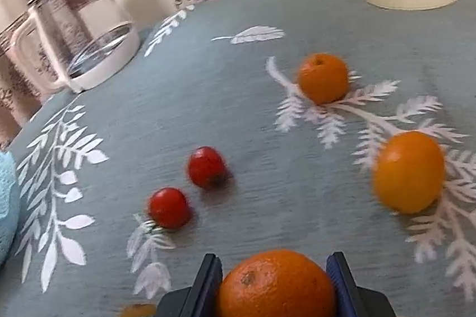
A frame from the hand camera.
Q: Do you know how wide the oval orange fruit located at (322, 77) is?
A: 0.038m
